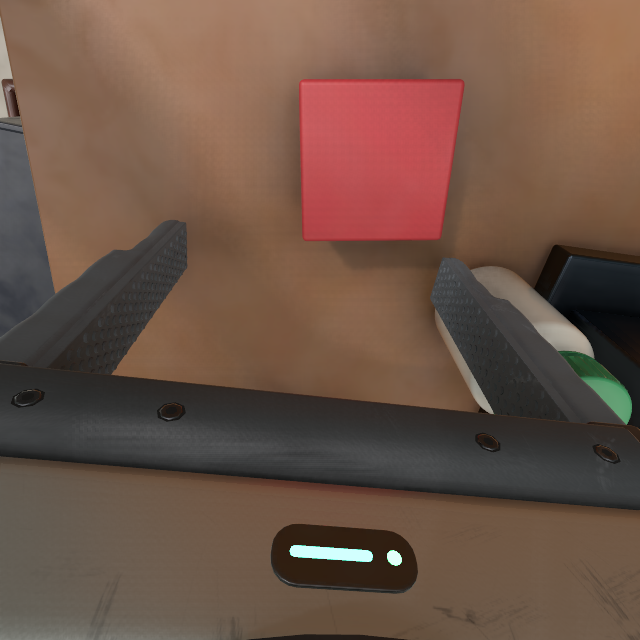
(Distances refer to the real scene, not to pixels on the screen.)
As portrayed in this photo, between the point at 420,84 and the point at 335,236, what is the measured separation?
0.206ft

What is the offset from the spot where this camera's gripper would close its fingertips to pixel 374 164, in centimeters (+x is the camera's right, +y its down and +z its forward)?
(2.4, -3.1, -4.9)

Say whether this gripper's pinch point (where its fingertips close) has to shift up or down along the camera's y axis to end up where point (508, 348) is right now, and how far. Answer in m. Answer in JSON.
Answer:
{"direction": "down", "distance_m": 0.039}

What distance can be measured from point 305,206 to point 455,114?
0.214ft

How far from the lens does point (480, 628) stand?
4.8cm

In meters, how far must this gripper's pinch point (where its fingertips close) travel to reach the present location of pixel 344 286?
0.038

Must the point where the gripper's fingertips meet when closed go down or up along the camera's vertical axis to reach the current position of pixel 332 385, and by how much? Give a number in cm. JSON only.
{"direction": "down", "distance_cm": 7.4}

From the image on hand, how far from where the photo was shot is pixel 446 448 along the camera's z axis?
0.240ft

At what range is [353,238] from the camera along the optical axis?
172 millimetres

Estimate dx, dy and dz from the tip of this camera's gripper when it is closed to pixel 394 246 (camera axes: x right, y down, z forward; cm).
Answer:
(4.5, -1.2, 2.0)

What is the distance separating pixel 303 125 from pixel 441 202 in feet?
0.206

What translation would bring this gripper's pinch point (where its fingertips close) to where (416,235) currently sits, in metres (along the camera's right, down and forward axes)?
(0.044, -0.006, -0.034)

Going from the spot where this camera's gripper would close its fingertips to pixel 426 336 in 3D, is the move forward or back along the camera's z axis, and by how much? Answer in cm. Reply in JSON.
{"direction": "forward", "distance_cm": 5.1}

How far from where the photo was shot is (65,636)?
4.2 cm

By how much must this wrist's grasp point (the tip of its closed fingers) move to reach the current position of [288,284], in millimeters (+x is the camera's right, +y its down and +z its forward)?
(-16, 9, 31)

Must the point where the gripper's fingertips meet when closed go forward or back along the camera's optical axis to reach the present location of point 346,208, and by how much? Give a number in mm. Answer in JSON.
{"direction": "back", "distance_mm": 41}

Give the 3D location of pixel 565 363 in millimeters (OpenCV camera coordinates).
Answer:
(78, 14, 128)

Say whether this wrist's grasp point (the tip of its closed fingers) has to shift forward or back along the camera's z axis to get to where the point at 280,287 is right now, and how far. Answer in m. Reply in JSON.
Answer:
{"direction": "forward", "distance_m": 0.031}

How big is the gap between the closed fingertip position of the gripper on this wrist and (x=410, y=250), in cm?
5.9

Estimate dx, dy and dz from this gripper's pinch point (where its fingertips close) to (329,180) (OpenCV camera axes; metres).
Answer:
(0.006, -0.026, -0.046)
